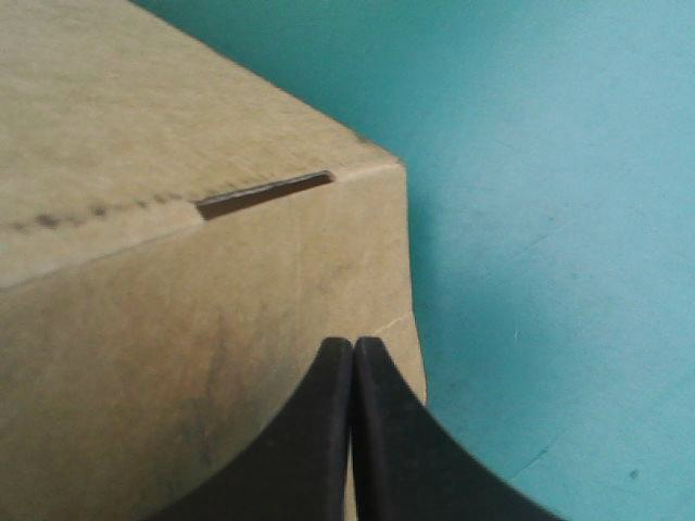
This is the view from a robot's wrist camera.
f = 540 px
how much deeper in the frame is the teal-green cover near (543, 217) than the surface at (376, 487)
Reply in plain English. -> The teal-green cover near (543, 217) is 18.5 cm farther back.
Tell me how far it is between the surface at (671, 37) and the teal-green cover near (543, 217). Reply in plain English. -> About 9.8 cm apart.
Let me know the depth of the surface at (561, 494). Reply in plain English. -> Around 24.3 cm.
From where this photo was taken, how far away is the surface at (509, 100)? Reply in plain English. -> Estimated at 25.9 cm.
Between the surface at (671, 37) and the surface at (358, 415), which is nearer the lens? Reply in plain English. -> Pretty sure it's the surface at (358, 415).
